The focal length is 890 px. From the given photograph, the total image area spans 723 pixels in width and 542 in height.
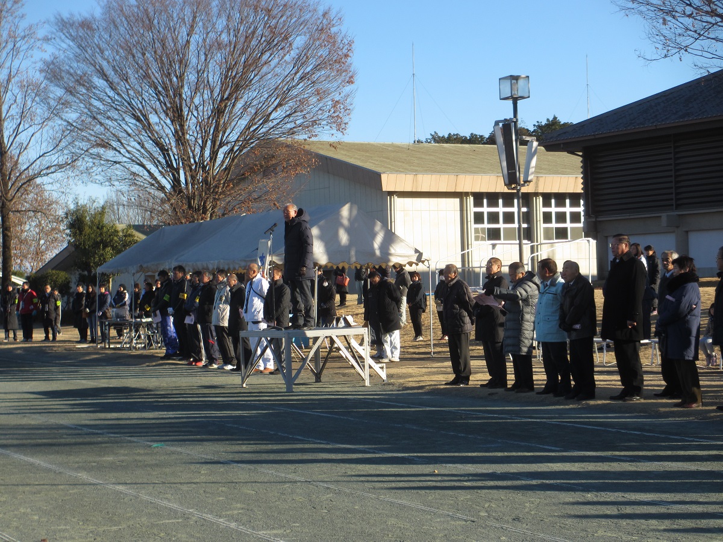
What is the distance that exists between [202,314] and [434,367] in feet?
16.6

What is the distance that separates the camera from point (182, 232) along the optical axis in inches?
1000

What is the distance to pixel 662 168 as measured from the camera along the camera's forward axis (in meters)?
28.1

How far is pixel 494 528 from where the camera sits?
19.0 feet

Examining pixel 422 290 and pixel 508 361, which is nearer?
pixel 508 361

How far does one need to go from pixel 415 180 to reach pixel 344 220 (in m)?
16.4

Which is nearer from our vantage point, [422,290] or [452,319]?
[452,319]

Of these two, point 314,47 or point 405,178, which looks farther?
point 405,178

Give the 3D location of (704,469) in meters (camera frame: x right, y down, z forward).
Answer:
(2.88, 1.67, 7.50)

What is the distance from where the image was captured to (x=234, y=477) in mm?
7418

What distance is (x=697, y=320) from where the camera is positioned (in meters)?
10.8

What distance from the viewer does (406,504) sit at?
21.1 feet

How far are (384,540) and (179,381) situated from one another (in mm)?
10567

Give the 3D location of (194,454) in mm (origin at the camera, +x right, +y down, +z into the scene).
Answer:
(-1578, 1743, 8453)

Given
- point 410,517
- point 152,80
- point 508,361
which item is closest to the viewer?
point 410,517

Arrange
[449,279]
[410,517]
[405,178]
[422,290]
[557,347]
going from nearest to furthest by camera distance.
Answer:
[410,517], [557,347], [449,279], [422,290], [405,178]

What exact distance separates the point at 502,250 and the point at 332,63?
10.6 m

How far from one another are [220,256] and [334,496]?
15.3 meters

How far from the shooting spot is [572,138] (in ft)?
95.1

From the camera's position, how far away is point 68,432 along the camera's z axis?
997cm

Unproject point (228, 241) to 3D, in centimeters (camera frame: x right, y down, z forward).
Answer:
(-333, -73, 2230)

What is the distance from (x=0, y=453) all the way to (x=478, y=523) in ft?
16.9

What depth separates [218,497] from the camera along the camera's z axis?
671cm
